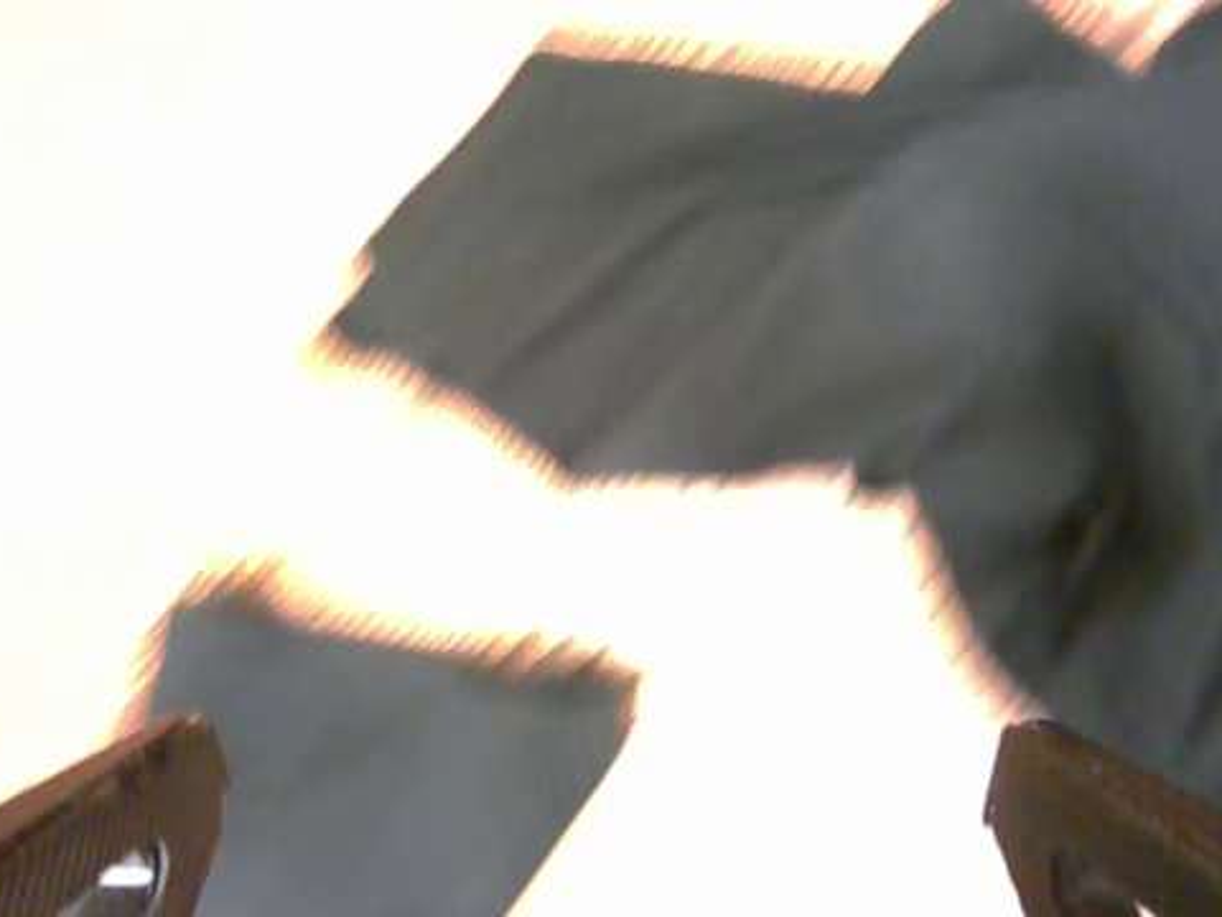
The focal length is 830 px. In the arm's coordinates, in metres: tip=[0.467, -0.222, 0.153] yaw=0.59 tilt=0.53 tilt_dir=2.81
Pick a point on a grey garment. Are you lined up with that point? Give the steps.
Grey garment: at (418, 767)
Spot straight below the gripper: (785, 566)
Gap right in the image ~ -0.127 m
Gap up in the image ~ -0.080 m
Image right, in the arm's axes = (cos(yaw), sin(yaw)) = (cos(0.59), sin(0.59)) = (0.831, 0.556)
Image up, in the arm's axes = (-sin(yaw), cos(yaw)) = (-0.556, 0.831)
Move = gap right * image right + gap up * image up = -0.127 * (0.831, 0.556) + (-0.080) * (-0.556, 0.831) = (-0.061, -0.137) m
New position = tip + move = (0.467, -0.222) + (-0.061, -0.137) = (0.406, -0.359) m
Length of the move = sqrt((-0.061)**2 + (-0.137)**2) = 0.150 m
Lined up (within 0.02 m)? 0.150 >= 0.02, so no
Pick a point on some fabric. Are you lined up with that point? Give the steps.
Fabric: at (1029, 281)
Spot straight below the gripper: (785, 566)
Gap right in the image ~ 0.064 m
Gap up in the image ~ 0.080 m
Image right, in the arm's axes = (cos(yaw), sin(yaw)) = (cos(0.59), sin(0.59)) = (0.831, 0.556)
Image up, in the arm's axes = (-sin(yaw), cos(yaw)) = (-0.556, 0.831)
Move = gap right * image right + gap up * image up = 0.064 * (0.831, 0.556) + 0.080 * (-0.556, 0.831) = (0.009, 0.102) m
New position = tip + move = (0.467, -0.222) + (0.009, 0.102) = (0.476, -0.120) m
Length of the move = sqrt(0.009**2 + 0.102**2) = 0.102 m
Lined up (within 0.02 m)? 0.102 >= 0.02, so no
